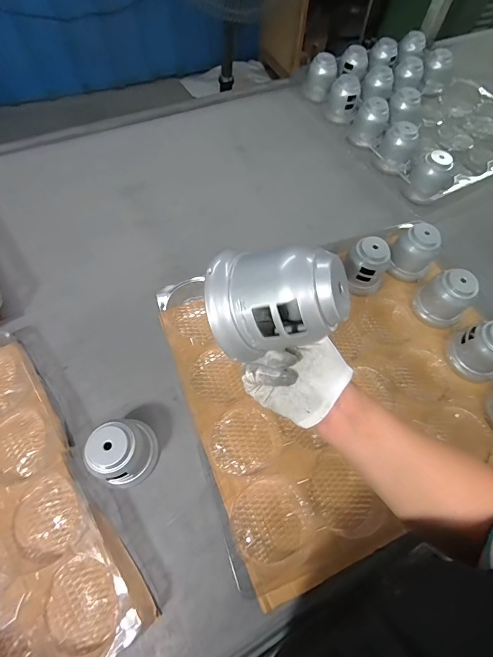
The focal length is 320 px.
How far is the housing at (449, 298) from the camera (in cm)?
56.1
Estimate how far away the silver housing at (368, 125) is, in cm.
78.0
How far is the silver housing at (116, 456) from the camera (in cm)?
42.1
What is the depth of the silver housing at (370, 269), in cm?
57.9
